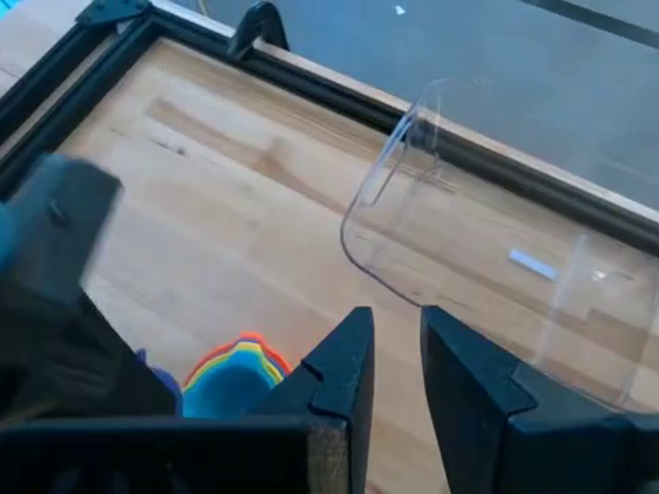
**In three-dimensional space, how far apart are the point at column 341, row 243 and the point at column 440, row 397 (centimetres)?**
31.7 centimeters.

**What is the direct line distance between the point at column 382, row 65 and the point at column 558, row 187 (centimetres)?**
132.0 centimeters.

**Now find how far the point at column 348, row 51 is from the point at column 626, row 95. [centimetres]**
96.5 centimeters.

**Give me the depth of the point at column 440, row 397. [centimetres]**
8.6 centimeters.

